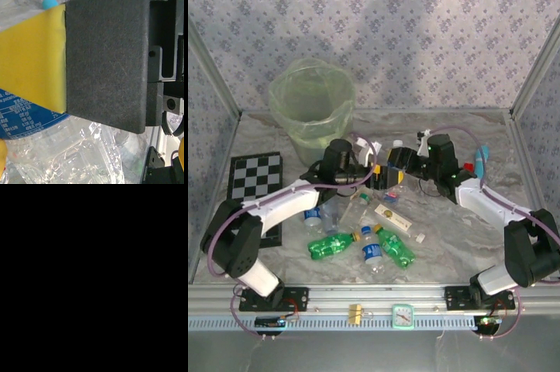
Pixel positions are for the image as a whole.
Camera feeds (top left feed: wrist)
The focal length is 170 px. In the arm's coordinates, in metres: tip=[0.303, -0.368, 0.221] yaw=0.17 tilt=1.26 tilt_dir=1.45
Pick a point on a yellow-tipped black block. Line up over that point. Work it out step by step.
Yellow-tipped black block: at (104, 52)
Spot straight below the gripper: (91, 147)
Offset right in the picture ≈ -0.035 m, after correcting for the viewing angle (in raw pixels, the point is right of the landing spot)
Offset up in the picture ≈ 0.010 m
Picture right, in the arm's axes = (cos(yaw), sin(yaw)) = (cos(0.17), sin(0.17)) = (0.986, 0.169)
Picture up, in the arm's axes = (-sin(yaw), cos(yaw)) = (-0.169, 0.986)
Move = offset right × picture right + offset up × picture up = -0.035 × (0.986, 0.169) + 0.010 × (-0.169, 0.986) = (-0.036, 0.004) m
Target = tip + move = (0.303, -0.368) + (-0.036, 0.004) = (0.267, -0.364) m
Length of the move = √((-0.036)² + 0.004²) = 0.036 m
Lined up before moving (within 0.02 m)? 0.036 ≥ 0.02, so no
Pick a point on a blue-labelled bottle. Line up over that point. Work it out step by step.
Blue-labelled bottle: at (4, 104)
Spot straight below the gripper: (91, 147)
Offset right in the picture ≈ -0.047 m
Offset up in the picture ≈ 0.011 m
Picture right, in the arm's axes = (cos(yaw), sin(yaw)) = (cos(0.17), sin(0.17)) = (0.986, 0.169)
Picture up, in the arm's axes = (-sin(yaw), cos(yaw)) = (-0.169, 0.986)
Move = offset right × picture right + offset up × picture up = -0.047 × (0.986, 0.169) + 0.011 × (-0.169, 0.986) = (-0.048, 0.003) m
Target = tip + move = (0.303, -0.368) + (-0.048, 0.003) = (0.255, -0.365) m
Length of the move = √((-0.048)² + 0.003²) = 0.048 m
Lined up before moving (within 0.02 m)? 0.048 ≥ 0.02, so no
